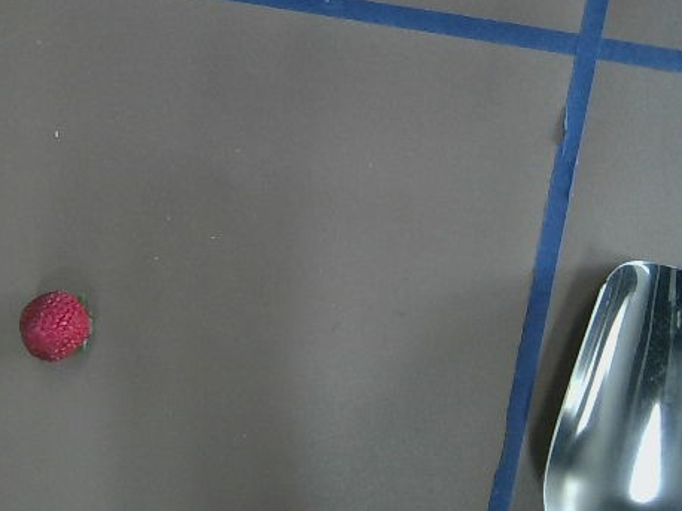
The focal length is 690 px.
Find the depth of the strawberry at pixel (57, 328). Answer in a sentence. From the lens, the strawberry at pixel (57, 328) is about 0.307 meters away.
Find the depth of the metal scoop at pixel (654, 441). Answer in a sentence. From the lens, the metal scoop at pixel (654, 441) is about 0.323 meters away.
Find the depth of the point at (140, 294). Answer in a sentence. From the lens, the point at (140, 294) is about 0.329 meters away.
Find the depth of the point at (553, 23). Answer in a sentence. From the lens, the point at (553, 23) is about 0.317 meters away.
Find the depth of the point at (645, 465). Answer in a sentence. From the lens, the point at (645, 465) is about 0.324 meters away.
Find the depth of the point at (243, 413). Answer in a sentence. From the lens, the point at (243, 413) is about 0.335 meters away.
